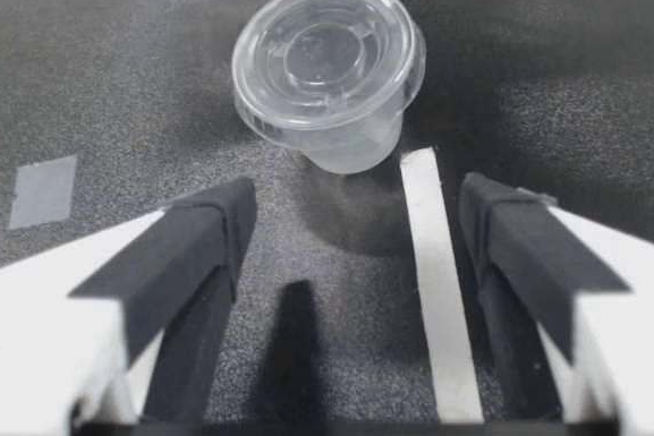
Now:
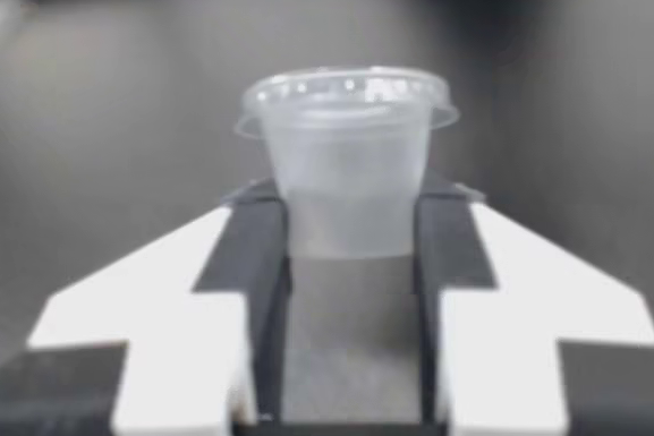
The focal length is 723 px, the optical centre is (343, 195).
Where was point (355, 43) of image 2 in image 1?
out of view
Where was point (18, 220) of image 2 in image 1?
out of view
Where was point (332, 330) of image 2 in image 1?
[199, 163]
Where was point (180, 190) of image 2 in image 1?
[3, 19]
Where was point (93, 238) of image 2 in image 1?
out of view
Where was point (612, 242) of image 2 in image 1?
[505, 17]
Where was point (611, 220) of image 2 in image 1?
out of view
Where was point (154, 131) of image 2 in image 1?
out of view
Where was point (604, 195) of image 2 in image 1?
out of view
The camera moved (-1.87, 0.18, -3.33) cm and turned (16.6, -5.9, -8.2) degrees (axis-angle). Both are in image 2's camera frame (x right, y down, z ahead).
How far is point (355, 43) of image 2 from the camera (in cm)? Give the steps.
Match in image 1: out of view, so can't triangulate
Estimated depth ≈ 37.1 cm
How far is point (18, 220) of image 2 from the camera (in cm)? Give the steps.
Match in image 1: out of view, so can't triangulate
Estimated depth ≈ 31.7 cm
